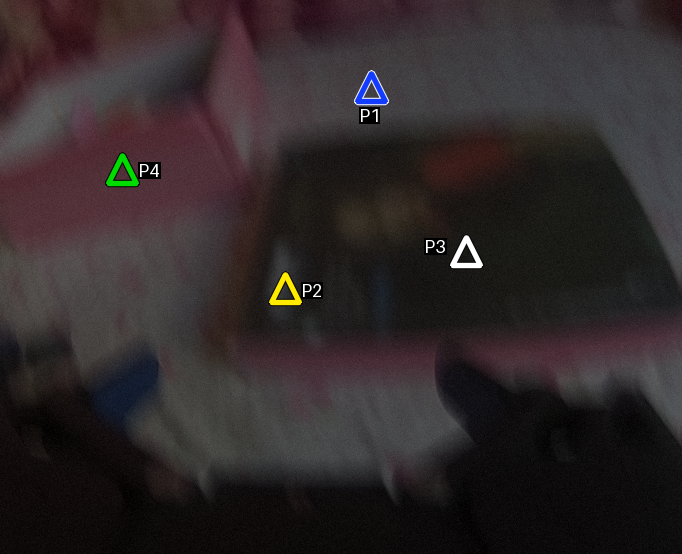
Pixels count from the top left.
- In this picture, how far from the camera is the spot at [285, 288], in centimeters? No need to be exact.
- 26 centimeters
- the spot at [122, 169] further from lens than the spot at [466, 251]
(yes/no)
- Yes
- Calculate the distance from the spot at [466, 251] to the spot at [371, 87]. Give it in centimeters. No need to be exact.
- 28 centimeters
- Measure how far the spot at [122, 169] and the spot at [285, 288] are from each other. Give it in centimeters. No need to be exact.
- 17 centimeters
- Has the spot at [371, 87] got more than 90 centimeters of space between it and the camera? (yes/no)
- No
